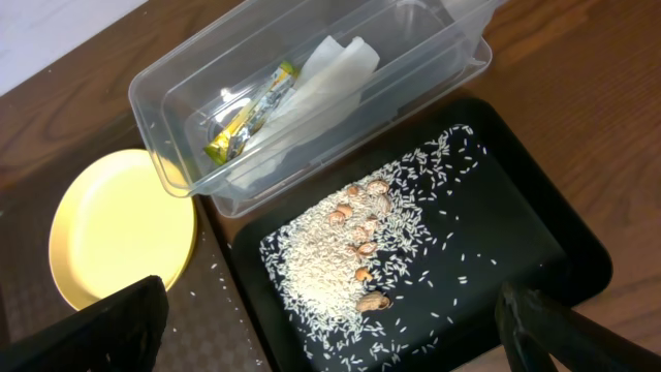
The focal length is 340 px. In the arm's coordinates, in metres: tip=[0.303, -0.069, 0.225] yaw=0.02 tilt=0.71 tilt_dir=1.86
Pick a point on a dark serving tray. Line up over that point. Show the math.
Dark serving tray: pixel (522, 227)
Where the gripper would land: (383, 282)
Offset right in the picture ~ 0.125 m
Offset up in the picture ~ 0.049 m
Picture right, in the arm's axes = (cos(yaw), sin(yaw)) = (cos(0.02), sin(0.02)) = (1.000, 0.020)
Picture up, in the arm's axes = (-sin(yaw), cos(yaw)) = (-0.020, 1.000)
Move = offset right * picture right + offset up * picture up = 0.125 * (1.000, 0.020) + 0.049 * (-0.020, 1.000) = (0.124, 0.052) m
Target = tip + move = (0.303, -0.069) + (0.124, 0.052) = (0.427, -0.017) m
Length of the move = sqrt(0.124**2 + 0.052**2) = 0.134 m
Lined up before moving (within 0.02 m)? 0.134 >= 0.02, so no
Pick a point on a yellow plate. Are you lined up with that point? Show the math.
Yellow plate: pixel (122, 230)
Where the gripper would land: (383, 282)
Offset right in the picture ~ -0.295 m
Offset up in the picture ~ 0.052 m
Picture right, in the arm's axes = (cos(yaw), sin(yaw)) = (cos(0.02), sin(0.02)) = (1.000, 0.020)
Picture up, in the arm's axes = (-sin(yaw), cos(yaw)) = (-0.020, 1.000)
Move = offset right * picture right + offset up * picture up = -0.295 * (1.000, 0.020) + 0.052 * (-0.020, 1.000) = (-0.296, 0.046) m
Target = tip + move = (0.303, -0.069) + (-0.296, 0.046) = (0.007, -0.023) m
Length of the move = sqrt((-0.296)**2 + 0.046**2) = 0.300 m
Lined up (within 0.02 m)? 0.300 >= 0.02, so no
